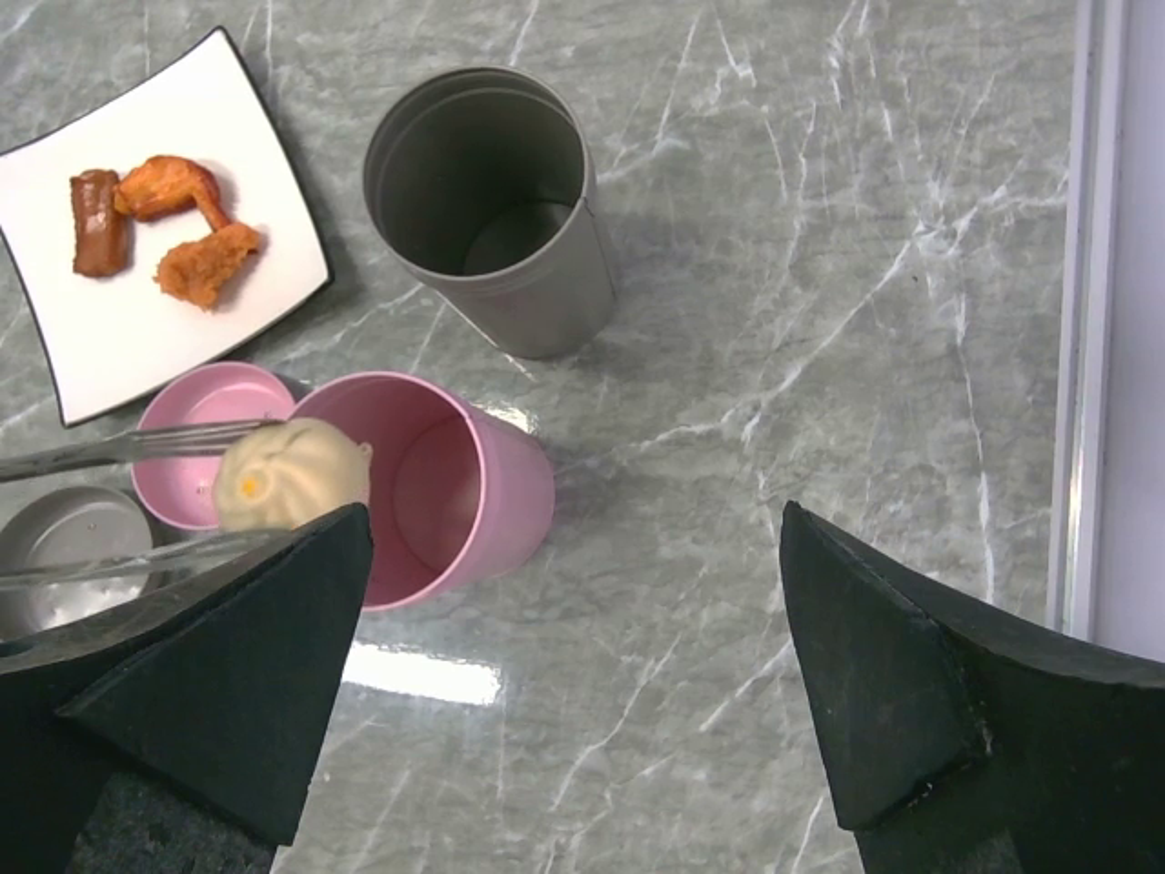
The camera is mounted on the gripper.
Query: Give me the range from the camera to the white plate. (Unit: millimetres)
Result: 491
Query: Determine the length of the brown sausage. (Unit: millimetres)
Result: 74
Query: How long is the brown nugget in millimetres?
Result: 63
